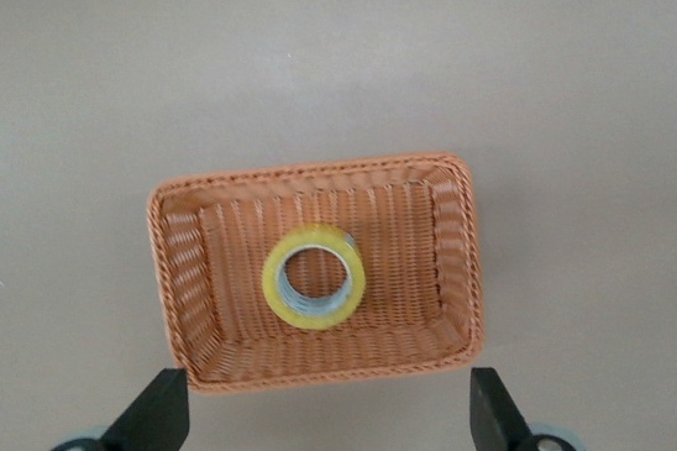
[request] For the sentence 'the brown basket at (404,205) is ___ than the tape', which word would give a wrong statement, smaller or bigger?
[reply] smaller
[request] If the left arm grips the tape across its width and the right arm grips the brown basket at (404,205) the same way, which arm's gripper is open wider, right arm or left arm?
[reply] right arm
